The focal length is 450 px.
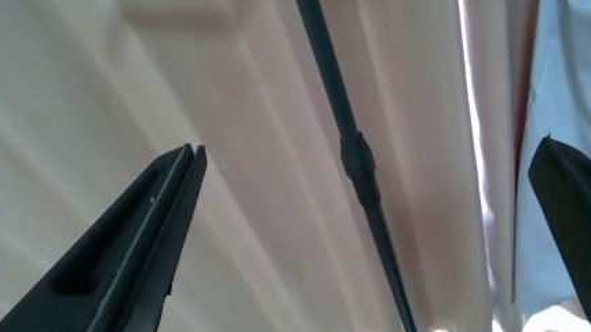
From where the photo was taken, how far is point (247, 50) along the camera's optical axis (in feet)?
2.200

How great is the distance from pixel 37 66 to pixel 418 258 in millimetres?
771

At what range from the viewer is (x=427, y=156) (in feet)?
2.467

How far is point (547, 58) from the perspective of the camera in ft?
1.898

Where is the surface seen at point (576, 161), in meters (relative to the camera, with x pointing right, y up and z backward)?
(0.092, 0.001, -0.144)

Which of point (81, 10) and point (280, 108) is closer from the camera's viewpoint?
point (81, 10)

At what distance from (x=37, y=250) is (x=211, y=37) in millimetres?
573

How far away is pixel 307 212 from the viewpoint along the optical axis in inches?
34.76

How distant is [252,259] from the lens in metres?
0.913

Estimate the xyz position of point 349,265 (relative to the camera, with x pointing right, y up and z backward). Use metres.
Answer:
(0.113, -0.210, -0.964)

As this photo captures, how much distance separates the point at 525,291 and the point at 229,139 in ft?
2.031

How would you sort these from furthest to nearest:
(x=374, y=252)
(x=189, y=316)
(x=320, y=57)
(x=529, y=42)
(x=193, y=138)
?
1. (x=189, y=316)
2. (x=374, y=252)
3. (x=193, y=138)
4. (x=529, y=42)
5. (x=320, y=57)

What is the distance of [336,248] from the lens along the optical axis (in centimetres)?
94.7

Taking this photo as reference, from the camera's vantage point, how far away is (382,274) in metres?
0.929

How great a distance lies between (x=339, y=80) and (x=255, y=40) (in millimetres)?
231

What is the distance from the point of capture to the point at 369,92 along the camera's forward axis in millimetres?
704

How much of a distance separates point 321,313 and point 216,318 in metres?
0.237

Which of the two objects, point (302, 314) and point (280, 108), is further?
point (302, 314)

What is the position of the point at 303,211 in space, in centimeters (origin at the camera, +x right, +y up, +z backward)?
(1.5, -8.6, -87.3)

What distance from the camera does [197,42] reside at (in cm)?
62.4

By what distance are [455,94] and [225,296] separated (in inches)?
26.51

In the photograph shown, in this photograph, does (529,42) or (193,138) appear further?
(193,138)

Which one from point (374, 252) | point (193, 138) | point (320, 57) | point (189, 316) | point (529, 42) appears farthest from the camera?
point (189, 316)
